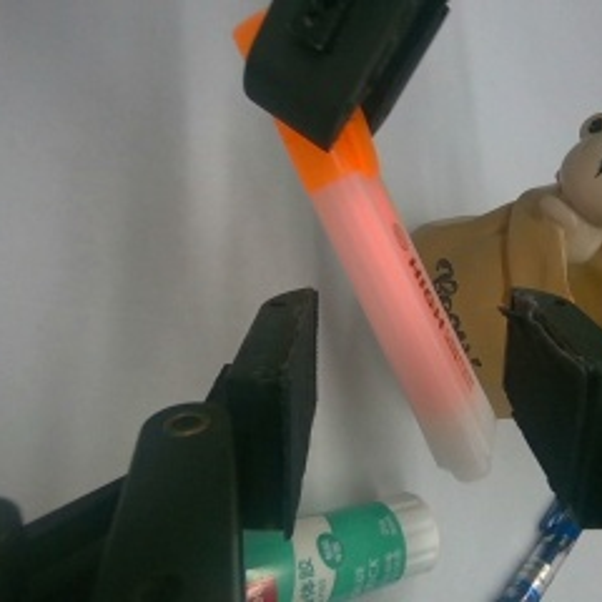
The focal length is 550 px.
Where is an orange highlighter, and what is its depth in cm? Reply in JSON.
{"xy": [339, 171], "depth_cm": 12.2}
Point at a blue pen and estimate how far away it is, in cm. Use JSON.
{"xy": [560, 533], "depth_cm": 22.7}
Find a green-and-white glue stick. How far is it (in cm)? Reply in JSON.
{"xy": [362, 545], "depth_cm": 15.1}
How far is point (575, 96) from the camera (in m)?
0.362
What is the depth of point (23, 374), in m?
0.136
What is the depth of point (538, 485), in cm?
23.7
